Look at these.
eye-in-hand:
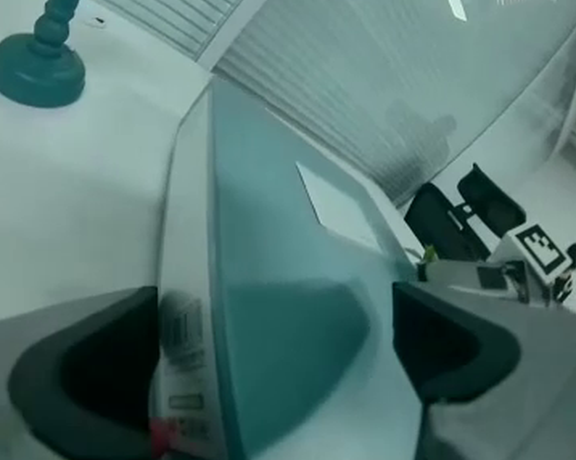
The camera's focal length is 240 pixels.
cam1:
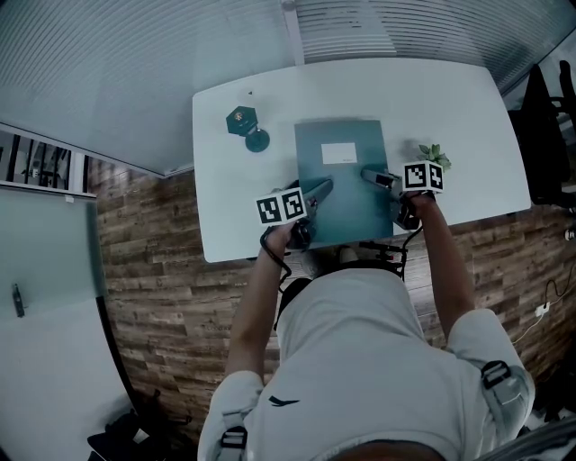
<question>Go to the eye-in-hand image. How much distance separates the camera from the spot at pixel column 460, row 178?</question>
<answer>approx. 34.2 inches</answer>
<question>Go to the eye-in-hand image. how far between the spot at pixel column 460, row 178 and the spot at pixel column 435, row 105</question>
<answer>approx. 14.9 inches</answer>
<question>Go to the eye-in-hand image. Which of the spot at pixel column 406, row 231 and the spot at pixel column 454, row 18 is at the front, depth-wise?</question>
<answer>the spot at pixel column 454, row 18</answer>
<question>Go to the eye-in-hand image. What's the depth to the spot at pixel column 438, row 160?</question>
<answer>approx. 35.2 inches</answer>
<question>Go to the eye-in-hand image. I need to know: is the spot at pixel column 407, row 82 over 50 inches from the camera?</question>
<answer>nope</answer>
